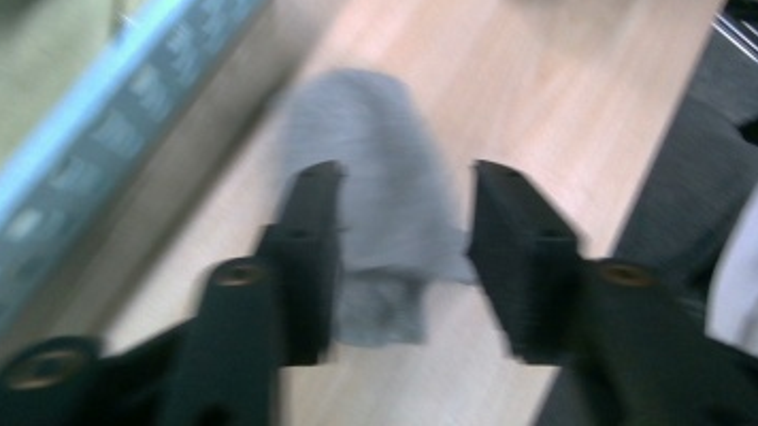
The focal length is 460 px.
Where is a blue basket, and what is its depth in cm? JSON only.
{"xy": [111, 139], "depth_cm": 12.5}
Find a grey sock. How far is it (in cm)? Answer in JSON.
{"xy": [380, 171], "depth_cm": 17.8}
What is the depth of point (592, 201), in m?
0.216
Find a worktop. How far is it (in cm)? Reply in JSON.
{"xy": [552, 75], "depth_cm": 22.1}
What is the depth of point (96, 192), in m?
0.144
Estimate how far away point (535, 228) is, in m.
0.077
